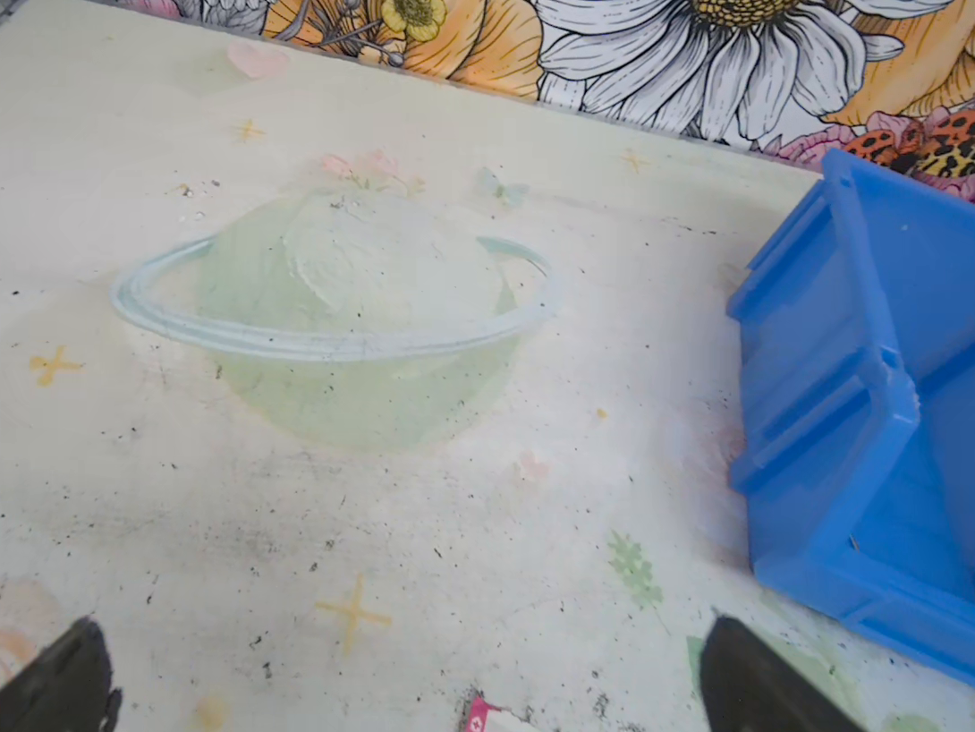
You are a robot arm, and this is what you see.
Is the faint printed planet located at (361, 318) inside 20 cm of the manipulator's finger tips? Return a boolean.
false
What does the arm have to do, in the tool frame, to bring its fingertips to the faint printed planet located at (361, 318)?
2.7 cm to the left / 7.9 cm down / 27.0 cm forward
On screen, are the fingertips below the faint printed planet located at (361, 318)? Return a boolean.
true
